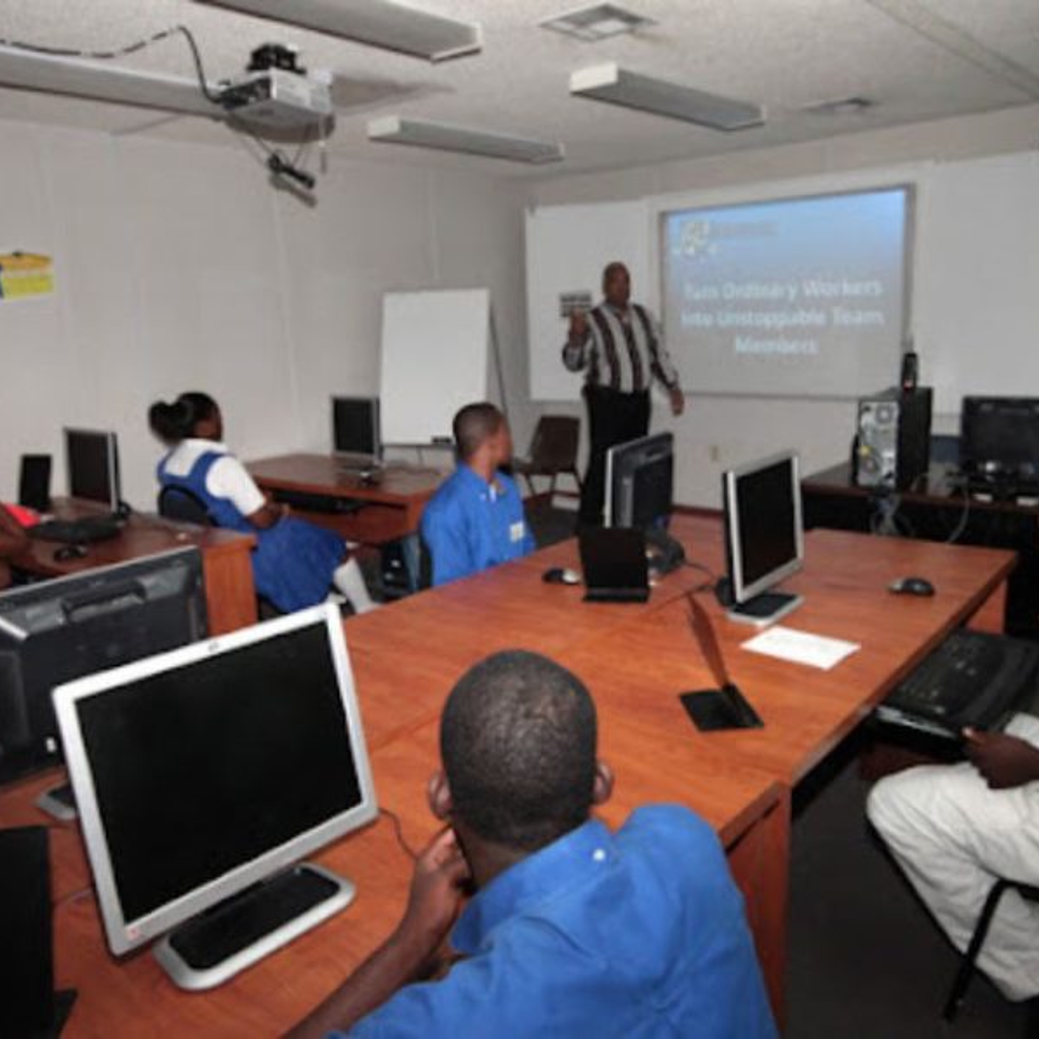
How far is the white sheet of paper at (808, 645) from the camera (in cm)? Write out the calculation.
Edge pixels: (741, 645), (859, 648)
True span: about 30.7 cm
Span in the image = sqrt((859 - 741)^2 + (648 - 645)^2) = 118 px
Focal length: about 900 px
Depth = focal length * true span / span in the image = 900 * 30.7 / 118 = 234.2 cm
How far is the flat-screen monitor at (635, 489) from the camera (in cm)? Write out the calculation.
Edge pixels: (649, 435), (648, 533)
True span: about 32.9 cm
Span in the image = sqrt((649 - 648)^2 + (533 - 435)^2) = 98 px
Depth = focal length * true span / span in the image = 900 * 32.9 / 98 = 302.1 cm
